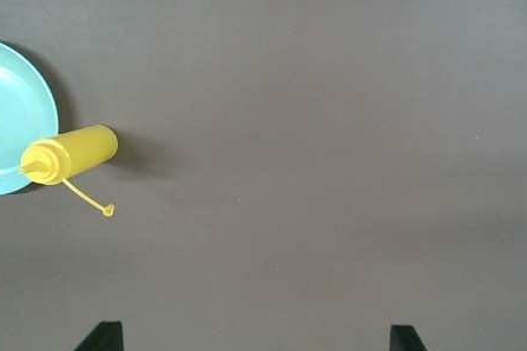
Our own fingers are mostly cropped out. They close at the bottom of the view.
Input: Please estimate how far the yellow squeeze bottle lies ahead of the gripper tips along its pointing axis. (Unit: cm)
Output: 29.8
Input: Need the left-right offset of the yellow squeeze bottle wrt the fingertips. (Unit: cm) Count right as positive.
Output: -21.2
Input: The yellow squeeze bottle - up or down from the gripper's centerline in the wrist image?
Output: up
